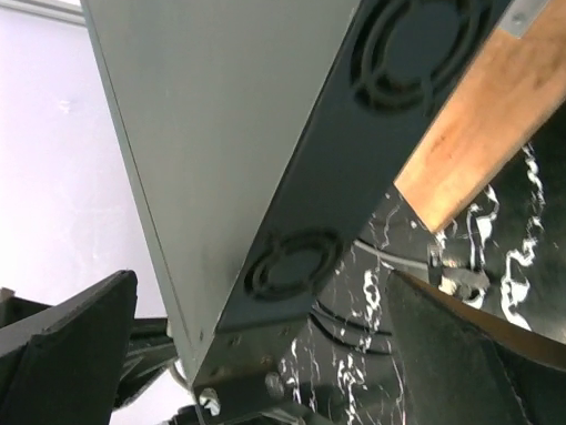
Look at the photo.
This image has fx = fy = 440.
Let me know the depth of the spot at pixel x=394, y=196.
About 487mm.
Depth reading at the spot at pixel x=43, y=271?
About 840mm.
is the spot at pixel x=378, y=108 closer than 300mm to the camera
Yes.
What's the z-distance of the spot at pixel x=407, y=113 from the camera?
About 116mm.
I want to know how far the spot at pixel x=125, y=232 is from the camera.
About 927mm.
